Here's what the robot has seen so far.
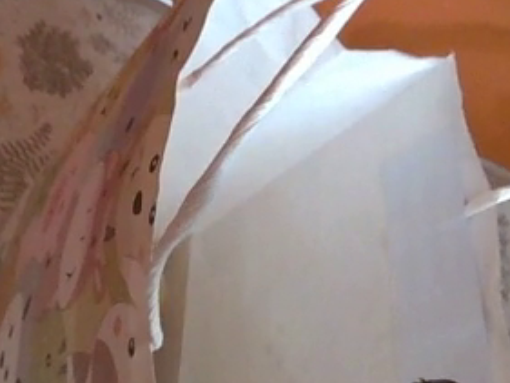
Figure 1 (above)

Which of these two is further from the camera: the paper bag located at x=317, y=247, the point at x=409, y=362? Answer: the paper bag located at x=317, y=247
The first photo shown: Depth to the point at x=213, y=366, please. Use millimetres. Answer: 370 millimetres
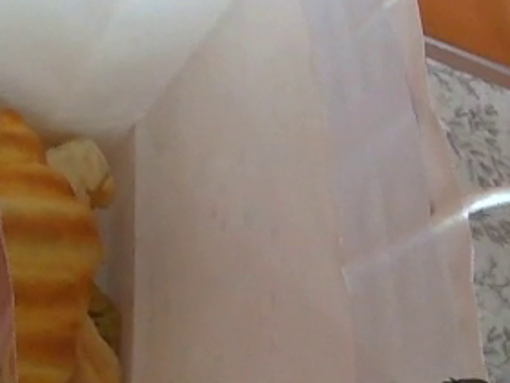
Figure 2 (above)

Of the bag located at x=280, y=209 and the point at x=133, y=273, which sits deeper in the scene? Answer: the point at x=133, y=273
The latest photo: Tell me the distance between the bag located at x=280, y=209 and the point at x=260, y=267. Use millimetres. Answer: 24 millimetres
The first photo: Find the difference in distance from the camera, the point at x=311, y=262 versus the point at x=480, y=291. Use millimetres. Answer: 76 millimetres
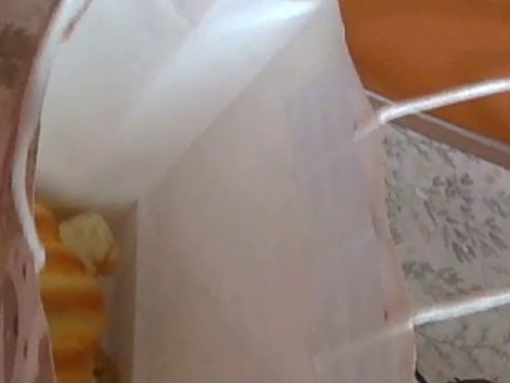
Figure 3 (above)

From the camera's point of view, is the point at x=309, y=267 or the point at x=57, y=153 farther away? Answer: the point at x=57, y=153
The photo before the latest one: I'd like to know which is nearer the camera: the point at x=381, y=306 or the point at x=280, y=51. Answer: the point at x=381, y=306
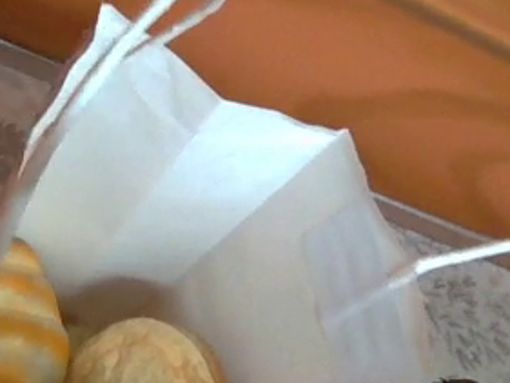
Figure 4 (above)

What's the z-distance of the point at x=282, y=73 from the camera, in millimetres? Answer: 620 millimetres
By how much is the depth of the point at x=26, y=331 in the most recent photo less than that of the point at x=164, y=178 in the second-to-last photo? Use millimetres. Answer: 116 millimetres
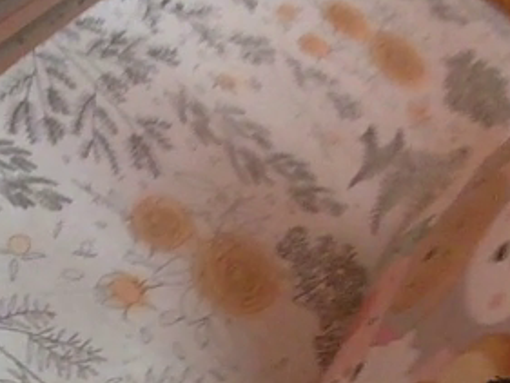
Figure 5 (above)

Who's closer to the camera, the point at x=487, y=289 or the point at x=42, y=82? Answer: the point at x=487, y=289
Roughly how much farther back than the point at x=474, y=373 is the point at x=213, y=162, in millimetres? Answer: 162 millimetres
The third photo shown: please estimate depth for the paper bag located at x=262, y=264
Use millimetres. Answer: 321 millimetres
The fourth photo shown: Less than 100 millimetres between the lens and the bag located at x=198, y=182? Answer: nope
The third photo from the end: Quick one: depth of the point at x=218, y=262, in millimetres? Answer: 354 millimetres
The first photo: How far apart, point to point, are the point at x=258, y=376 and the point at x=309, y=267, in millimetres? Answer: 58 millimetres
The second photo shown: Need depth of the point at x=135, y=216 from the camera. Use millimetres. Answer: 389 millimetres
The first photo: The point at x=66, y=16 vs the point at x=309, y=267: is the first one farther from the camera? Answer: yep
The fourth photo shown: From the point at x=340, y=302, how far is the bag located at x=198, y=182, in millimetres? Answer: 79 millimetres
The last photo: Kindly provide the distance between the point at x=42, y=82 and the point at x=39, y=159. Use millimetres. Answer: 43 millimetres
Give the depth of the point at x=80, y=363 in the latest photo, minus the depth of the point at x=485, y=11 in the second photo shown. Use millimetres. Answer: -414 millimetres
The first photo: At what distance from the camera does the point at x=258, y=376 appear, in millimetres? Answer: 335 millimetres
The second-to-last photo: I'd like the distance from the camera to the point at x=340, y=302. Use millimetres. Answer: 267 millimetres
